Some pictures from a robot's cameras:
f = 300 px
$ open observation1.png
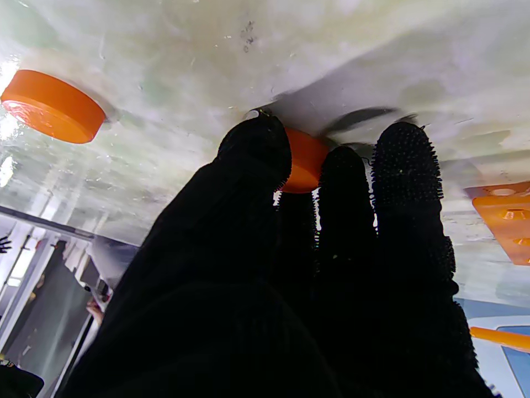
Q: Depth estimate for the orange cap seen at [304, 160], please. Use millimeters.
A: ~124 mm
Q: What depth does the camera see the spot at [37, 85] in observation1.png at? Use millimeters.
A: ~117 mm
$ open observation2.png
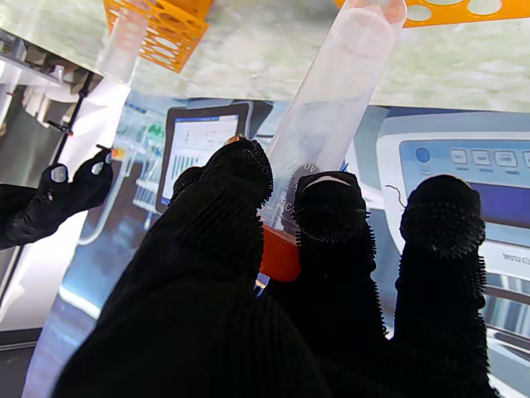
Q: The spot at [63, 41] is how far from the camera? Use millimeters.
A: ~712 mm
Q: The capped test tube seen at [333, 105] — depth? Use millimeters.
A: ~129 mm
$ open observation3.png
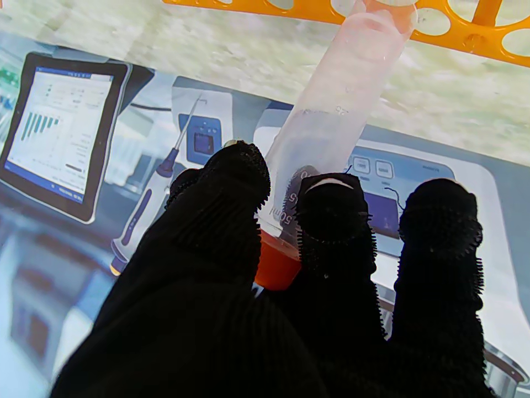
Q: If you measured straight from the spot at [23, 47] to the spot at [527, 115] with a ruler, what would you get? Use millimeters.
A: ~1149 mm
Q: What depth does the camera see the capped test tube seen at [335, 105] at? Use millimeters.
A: ~130 mm
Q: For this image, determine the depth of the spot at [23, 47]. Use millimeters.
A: ~866 mm
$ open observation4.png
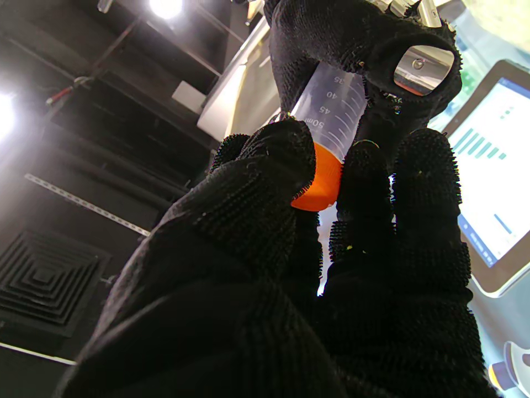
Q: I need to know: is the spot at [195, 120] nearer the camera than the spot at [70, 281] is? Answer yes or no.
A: No
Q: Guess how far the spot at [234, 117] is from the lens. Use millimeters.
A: ~2073 mm
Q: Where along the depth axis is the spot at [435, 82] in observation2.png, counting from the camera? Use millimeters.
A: ~342 mm
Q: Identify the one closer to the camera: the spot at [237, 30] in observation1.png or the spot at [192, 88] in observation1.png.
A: The spot at [237, 30] in observation1.png
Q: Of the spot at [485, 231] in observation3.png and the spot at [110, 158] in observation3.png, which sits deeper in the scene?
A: The spot at [110, 158] in observation3.png
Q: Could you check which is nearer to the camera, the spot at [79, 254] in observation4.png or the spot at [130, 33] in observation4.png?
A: The spot at [79, 254] in observation4.png
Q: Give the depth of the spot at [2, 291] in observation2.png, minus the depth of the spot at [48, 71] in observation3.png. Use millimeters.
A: 527 mm
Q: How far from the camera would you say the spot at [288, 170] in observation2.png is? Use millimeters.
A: ~129 mm
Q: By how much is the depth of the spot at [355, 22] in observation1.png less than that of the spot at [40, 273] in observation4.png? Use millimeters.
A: 1922 mm
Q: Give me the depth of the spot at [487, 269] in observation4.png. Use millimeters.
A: ~544 mm
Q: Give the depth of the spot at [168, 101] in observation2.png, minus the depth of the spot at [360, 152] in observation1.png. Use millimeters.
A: 938 mm
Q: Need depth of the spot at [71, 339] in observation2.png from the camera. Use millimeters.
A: ~1073 mm
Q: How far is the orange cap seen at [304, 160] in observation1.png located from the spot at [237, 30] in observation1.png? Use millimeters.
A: ~60 mm
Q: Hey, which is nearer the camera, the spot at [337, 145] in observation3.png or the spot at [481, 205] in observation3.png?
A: The spot at [337, 145] in observation3.png
